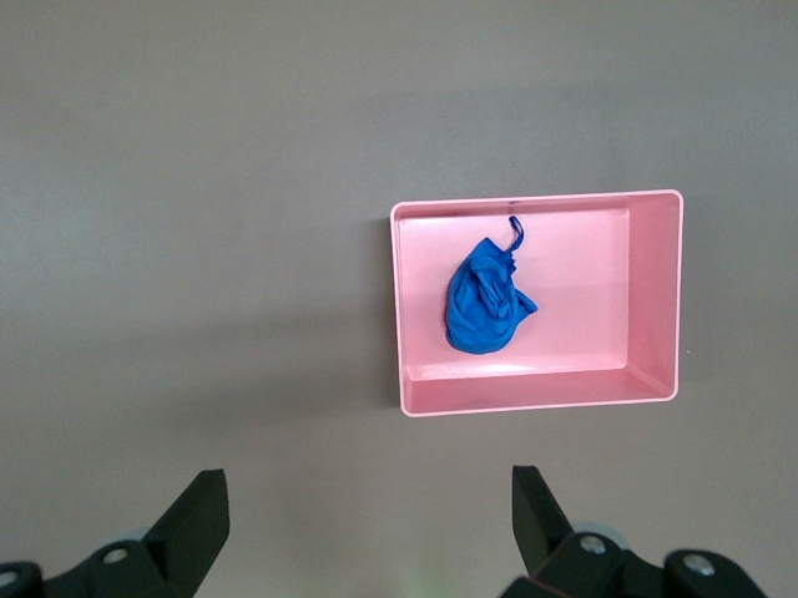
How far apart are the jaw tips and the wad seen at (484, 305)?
17.4 inches
